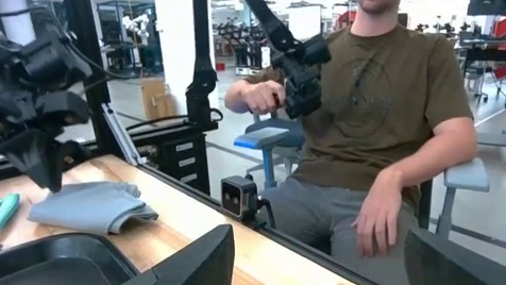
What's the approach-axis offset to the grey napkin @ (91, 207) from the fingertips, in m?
0.308 m
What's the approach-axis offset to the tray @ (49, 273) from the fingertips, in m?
0.211 m
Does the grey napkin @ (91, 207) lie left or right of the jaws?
left
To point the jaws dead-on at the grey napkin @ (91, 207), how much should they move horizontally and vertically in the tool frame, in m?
left 0.266 m, down 0.130 m
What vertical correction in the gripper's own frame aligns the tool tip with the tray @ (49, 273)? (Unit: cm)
down 16.4 cm
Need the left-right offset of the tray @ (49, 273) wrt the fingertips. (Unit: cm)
left 26.6 cm
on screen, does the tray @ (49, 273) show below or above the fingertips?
below
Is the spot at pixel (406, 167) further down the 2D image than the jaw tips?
no
